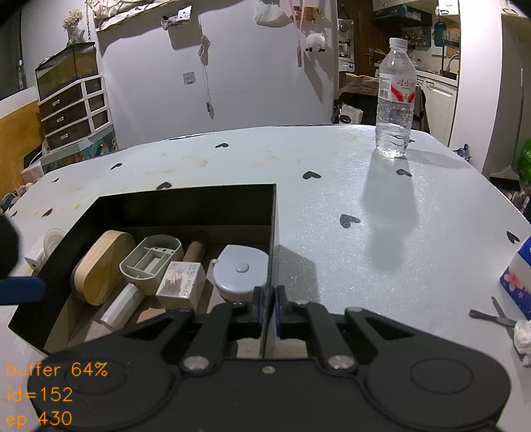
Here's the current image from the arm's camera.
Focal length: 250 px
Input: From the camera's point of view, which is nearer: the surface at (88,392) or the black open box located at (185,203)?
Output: surface at (88,392)
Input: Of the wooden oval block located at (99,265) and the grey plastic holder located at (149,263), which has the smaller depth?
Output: wooden oval block
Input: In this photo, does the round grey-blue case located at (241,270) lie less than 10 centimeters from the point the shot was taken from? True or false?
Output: False.
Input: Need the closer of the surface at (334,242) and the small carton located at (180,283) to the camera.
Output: small carton located at (180,283)
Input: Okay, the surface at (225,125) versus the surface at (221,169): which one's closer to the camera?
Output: surface at (221,169)
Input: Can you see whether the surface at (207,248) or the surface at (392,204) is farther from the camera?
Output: surface at (392,204)
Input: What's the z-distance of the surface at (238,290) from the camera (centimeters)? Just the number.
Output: 18.5
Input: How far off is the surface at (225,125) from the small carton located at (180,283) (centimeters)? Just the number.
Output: 105.7
